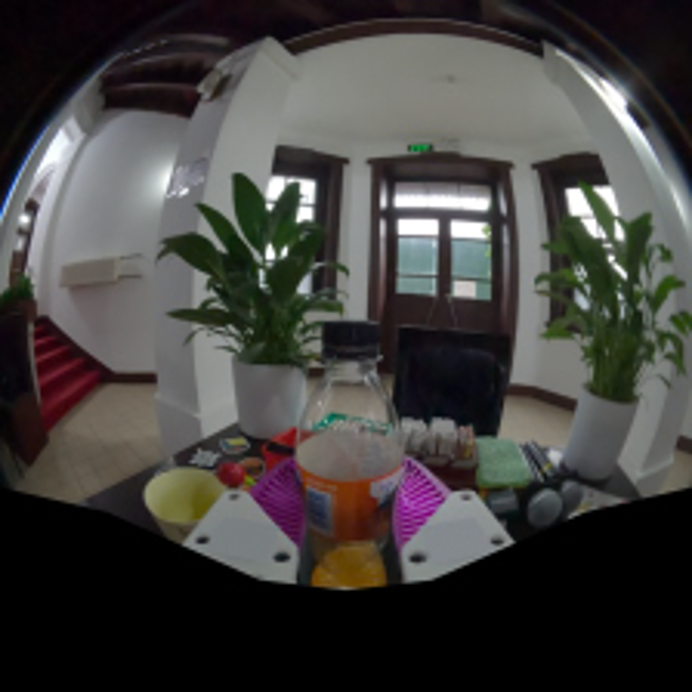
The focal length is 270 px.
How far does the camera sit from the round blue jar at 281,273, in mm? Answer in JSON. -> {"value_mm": null}
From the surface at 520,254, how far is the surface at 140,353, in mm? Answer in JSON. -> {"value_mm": 4692}
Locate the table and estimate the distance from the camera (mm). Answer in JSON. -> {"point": [140, 480], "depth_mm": 287}
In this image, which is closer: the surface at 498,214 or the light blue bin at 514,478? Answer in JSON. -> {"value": null}
